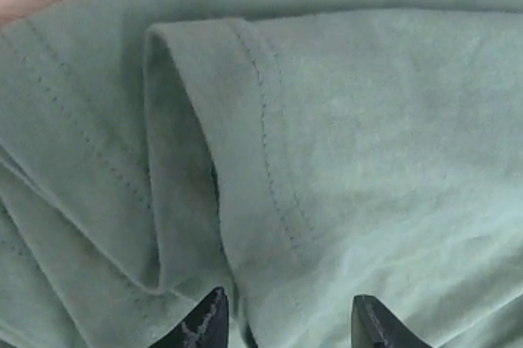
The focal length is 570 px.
<question>my fingertips and the olive cloth at <468, 101>: how far apart? No need to be exact.</question>
<answer>About 3in</answer>
